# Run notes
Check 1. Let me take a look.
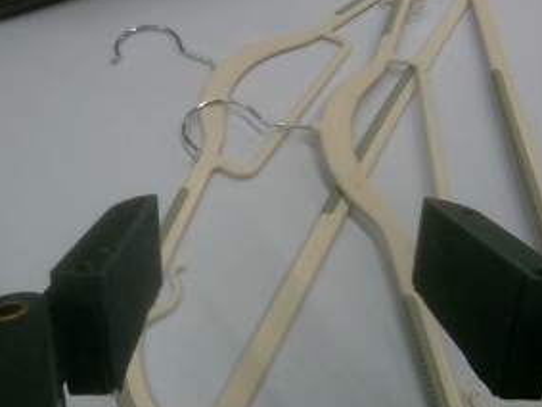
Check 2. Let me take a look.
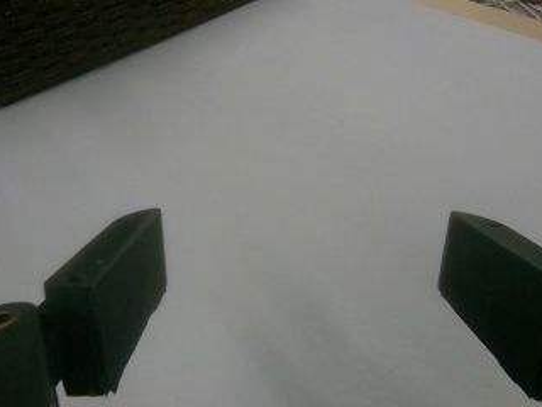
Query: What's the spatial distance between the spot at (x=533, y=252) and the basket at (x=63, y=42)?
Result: The distance is about 38.7 cm.
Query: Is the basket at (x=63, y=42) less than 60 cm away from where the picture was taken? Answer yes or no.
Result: yes
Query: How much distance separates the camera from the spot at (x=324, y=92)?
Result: Approximately 32.2 cm.
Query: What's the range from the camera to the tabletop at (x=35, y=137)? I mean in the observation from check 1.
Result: It's 24.5 cm away.
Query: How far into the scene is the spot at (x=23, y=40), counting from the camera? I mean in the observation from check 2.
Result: The spot at (x=23, y=40) sits about 31.1 cm away.
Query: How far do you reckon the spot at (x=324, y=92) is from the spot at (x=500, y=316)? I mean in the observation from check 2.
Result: ~27.3 cm
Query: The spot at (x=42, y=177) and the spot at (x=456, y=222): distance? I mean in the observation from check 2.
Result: approx 28.2 cm
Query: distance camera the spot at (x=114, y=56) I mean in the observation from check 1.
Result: 29.1 cm from the camera.
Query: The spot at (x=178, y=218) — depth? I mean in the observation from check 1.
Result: Roughly 21.8 cm.
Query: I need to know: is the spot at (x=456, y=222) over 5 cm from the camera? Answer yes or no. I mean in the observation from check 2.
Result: yes
